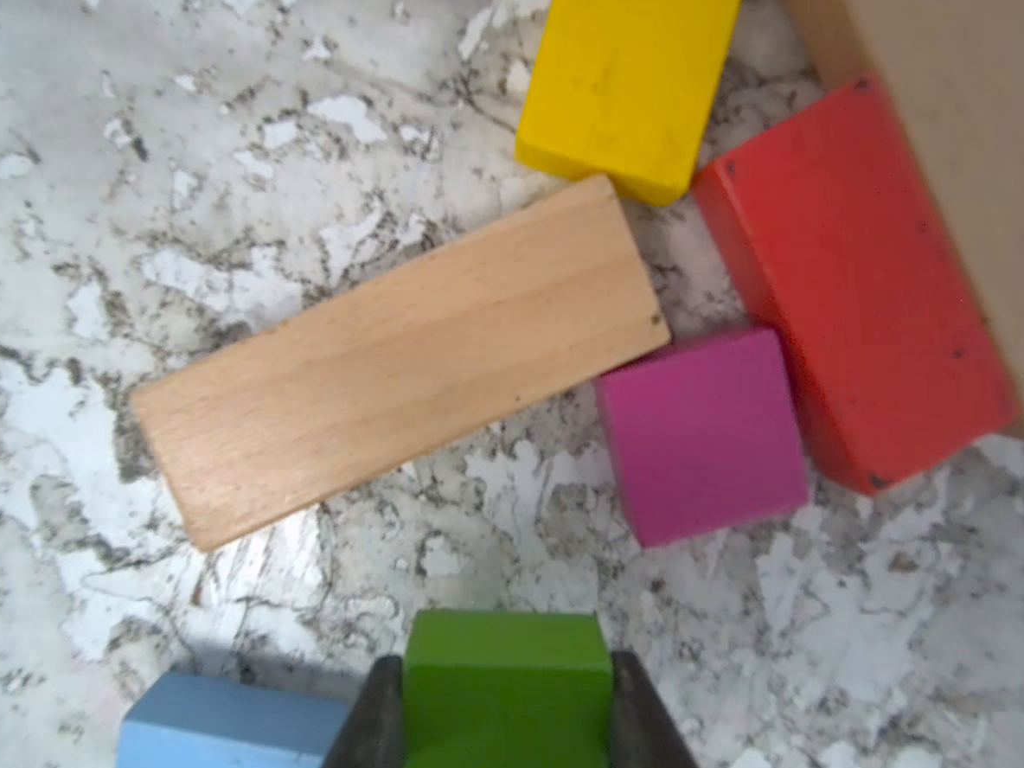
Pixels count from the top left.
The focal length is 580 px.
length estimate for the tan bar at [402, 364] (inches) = 3.5
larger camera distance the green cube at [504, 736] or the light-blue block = light-blue block
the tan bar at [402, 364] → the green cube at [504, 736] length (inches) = 2.1
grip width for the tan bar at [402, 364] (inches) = 1.1
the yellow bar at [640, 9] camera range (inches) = 3.7
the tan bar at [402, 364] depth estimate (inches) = 3.9
